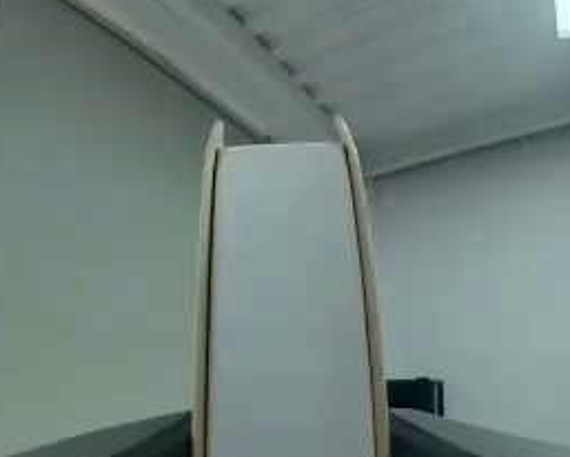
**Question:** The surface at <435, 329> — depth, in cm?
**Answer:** 212.3 centimeters

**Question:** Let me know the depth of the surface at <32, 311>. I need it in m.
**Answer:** 0.919 meters

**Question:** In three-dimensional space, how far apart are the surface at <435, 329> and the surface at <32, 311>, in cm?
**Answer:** 225.7 centimeters

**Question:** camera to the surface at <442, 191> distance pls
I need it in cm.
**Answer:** 242.2 centimeters

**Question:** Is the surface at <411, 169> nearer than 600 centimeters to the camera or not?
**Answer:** Yes

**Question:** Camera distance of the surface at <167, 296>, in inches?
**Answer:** 53.9 inches

